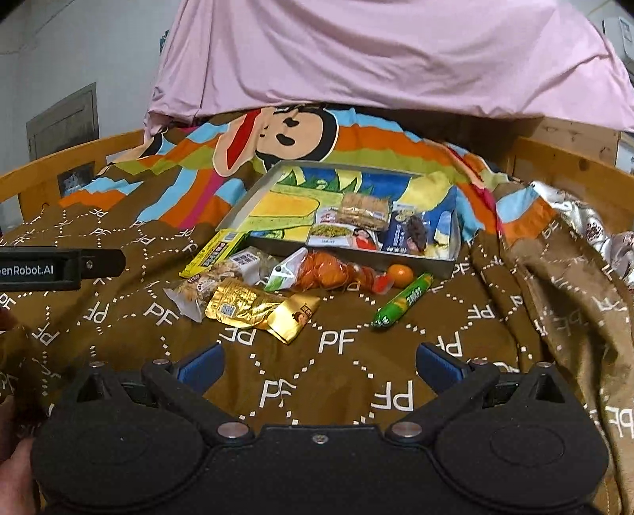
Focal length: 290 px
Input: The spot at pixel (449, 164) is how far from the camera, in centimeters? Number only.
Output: 59.9
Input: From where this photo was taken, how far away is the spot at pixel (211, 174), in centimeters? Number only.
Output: 57.3
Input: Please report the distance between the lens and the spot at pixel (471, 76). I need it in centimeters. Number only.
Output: 52.9
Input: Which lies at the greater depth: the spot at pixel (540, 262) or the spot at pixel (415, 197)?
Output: spot at pixel (415, 197)
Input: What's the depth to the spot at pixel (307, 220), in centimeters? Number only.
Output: 48.8
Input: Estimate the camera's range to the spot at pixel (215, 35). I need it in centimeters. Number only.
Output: 75.2
